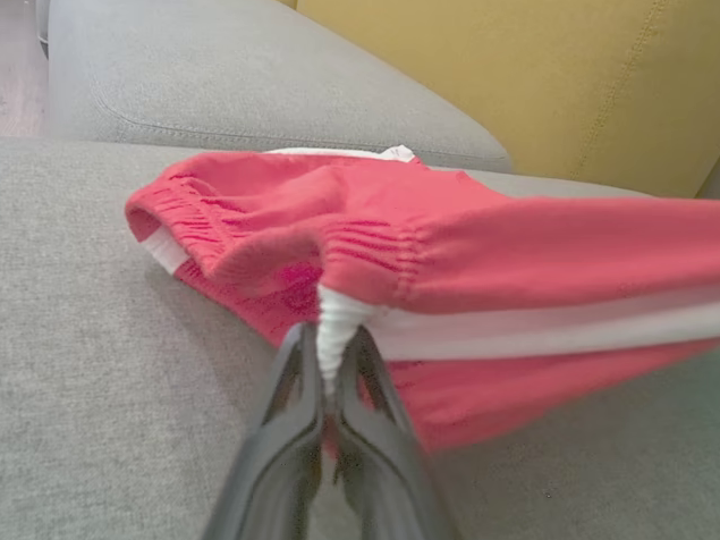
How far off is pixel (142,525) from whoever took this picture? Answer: It's roughly 13.9 centimeters from the lens.
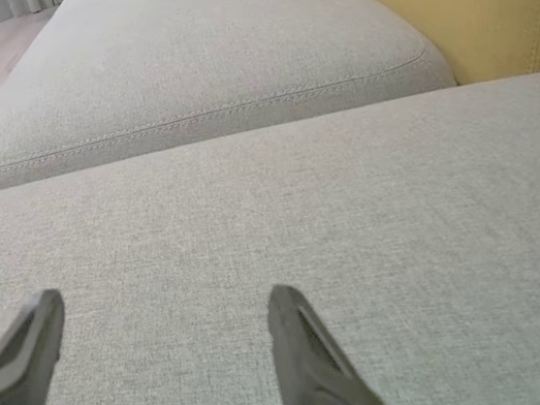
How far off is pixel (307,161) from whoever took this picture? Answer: It's roughly 31.6 centimeters from the lens.
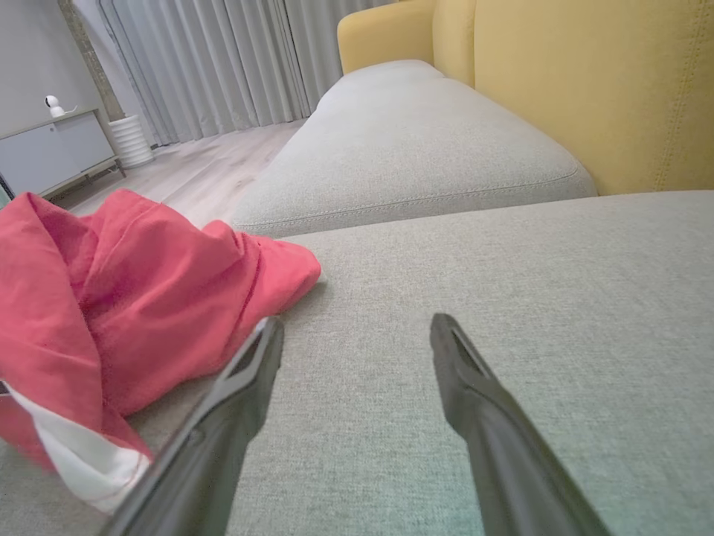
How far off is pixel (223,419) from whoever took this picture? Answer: It's roughly 7.1 centimeters from the lens.
